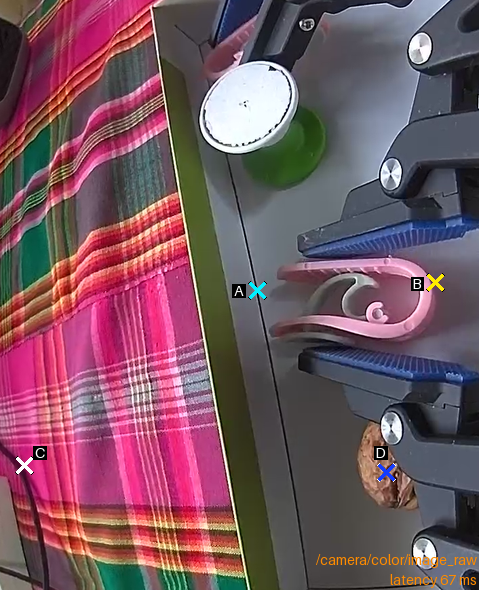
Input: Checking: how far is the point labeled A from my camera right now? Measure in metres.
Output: 0.144 meters
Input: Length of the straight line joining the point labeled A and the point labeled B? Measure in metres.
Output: 0.060 meters
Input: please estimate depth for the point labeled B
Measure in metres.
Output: 0.116 meters
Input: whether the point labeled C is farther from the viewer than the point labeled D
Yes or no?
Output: yes
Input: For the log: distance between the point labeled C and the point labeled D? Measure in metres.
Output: 0.214 meters
